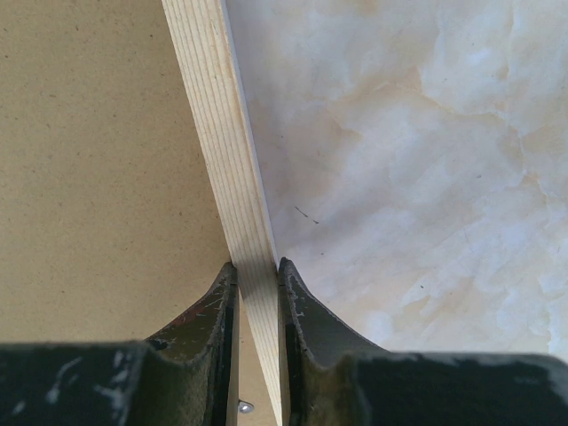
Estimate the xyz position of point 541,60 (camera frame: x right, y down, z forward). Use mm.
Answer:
(88, -52, 132)

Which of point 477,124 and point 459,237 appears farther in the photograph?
point 459,237

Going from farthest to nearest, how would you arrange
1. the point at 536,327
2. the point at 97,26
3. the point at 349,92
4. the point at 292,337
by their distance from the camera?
the point at 536,327, the point at 349,92, the point at 97,26, the point at 292,337

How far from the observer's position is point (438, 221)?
159mm

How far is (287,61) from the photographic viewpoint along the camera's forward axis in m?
0.126

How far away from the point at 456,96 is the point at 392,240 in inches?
2.36

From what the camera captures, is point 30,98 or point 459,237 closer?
point 30,98

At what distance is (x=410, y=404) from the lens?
0.031 metres

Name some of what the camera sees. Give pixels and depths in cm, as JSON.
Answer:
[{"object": "table", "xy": [445, 177], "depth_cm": 15.0}]

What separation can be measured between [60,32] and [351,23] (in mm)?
88

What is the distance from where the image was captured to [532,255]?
0.170m

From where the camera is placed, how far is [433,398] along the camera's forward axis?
3.2 cm

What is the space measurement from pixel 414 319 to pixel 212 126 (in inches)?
5.13

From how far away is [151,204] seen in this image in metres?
0.139

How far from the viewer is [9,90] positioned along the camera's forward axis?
11.7 centimetres

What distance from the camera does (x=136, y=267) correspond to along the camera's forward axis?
152mm

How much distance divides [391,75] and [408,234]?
0.065 metres

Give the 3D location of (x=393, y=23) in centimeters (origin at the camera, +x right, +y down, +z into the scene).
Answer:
(3.5, -6.1, 12.3)
